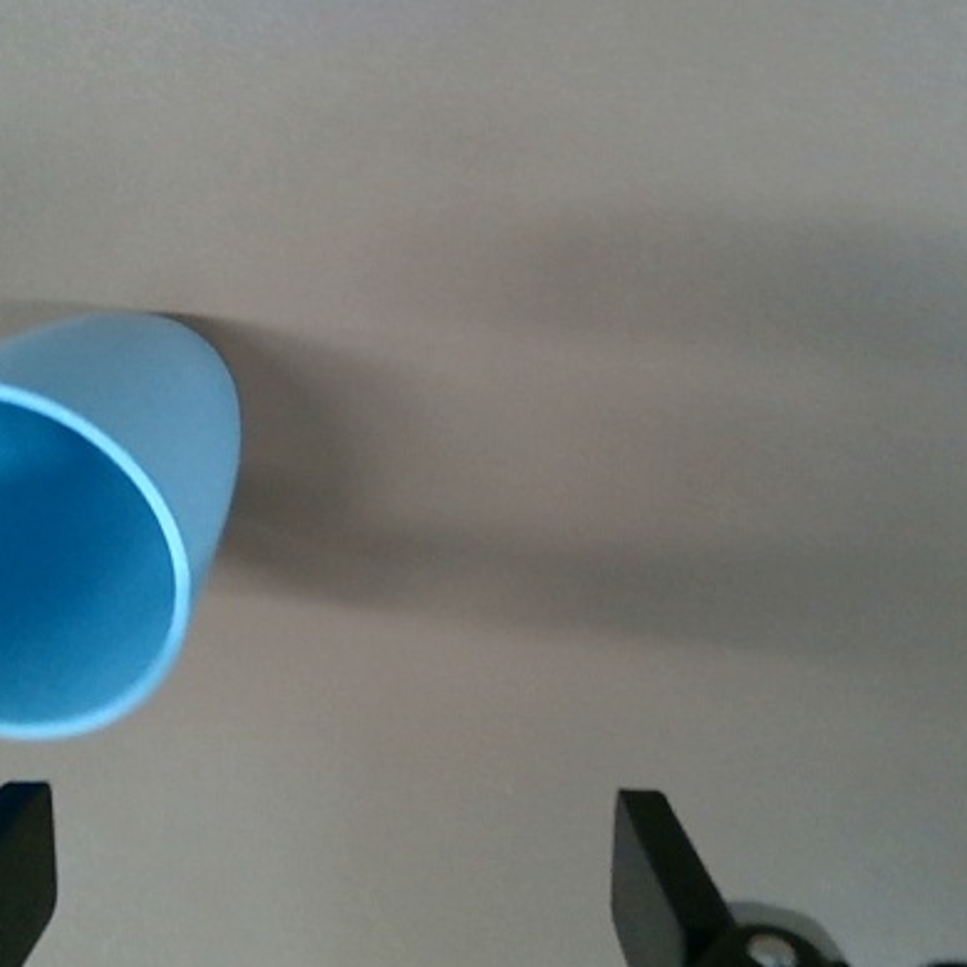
How far are you from the cup at column 30, row 531? Measure from the fingertips. Tell me briefly.
Answer:
0.134 meters in a straight line.
